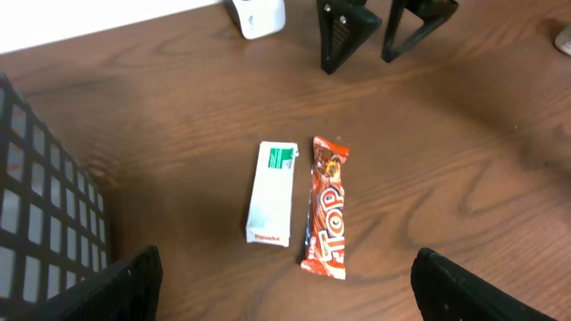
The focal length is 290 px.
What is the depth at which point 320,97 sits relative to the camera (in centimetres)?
47.5

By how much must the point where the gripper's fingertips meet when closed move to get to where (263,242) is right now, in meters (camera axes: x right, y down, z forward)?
(-0.028, 0.064, 0.253)

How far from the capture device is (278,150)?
15.69 inches

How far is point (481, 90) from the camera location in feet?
1.668

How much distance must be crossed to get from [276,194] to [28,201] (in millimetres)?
234

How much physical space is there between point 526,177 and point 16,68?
2.699 feet

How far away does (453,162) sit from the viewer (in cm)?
42.7

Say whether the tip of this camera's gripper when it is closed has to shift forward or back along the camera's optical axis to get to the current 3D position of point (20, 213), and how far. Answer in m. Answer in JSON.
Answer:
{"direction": "forward", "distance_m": 0.079}

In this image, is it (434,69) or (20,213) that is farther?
(434,69)

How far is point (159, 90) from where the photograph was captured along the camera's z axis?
464 millimetres

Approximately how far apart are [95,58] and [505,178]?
0.684 meters

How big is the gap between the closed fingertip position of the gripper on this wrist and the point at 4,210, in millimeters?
171

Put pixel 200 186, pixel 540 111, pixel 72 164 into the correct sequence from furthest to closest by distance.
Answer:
pixel 540 111 → pixel 200 186 → pixel 72 164

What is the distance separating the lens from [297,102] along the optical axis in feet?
1.531

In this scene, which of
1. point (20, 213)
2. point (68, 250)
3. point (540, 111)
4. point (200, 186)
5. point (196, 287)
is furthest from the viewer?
point (540, 111)

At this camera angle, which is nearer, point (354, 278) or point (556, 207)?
point (354, 278)

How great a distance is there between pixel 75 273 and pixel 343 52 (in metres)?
0.285

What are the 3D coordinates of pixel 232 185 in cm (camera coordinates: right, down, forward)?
(-7.3, 3.2, 38.5)

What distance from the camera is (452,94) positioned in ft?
1.639

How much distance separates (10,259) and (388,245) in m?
0.345

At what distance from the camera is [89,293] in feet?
0.207

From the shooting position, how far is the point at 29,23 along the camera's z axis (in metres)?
0.482

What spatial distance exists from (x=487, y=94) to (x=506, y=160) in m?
0.135

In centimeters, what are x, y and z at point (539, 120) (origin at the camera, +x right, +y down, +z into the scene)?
(42.5, -6.8, 48.3)

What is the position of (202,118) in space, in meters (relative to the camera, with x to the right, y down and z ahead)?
(-0.128, -0.065, 0.440)

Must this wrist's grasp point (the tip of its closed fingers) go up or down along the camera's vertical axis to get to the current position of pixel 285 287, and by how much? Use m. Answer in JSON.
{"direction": "down", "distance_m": 0.109}

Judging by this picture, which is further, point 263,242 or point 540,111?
point 540,111
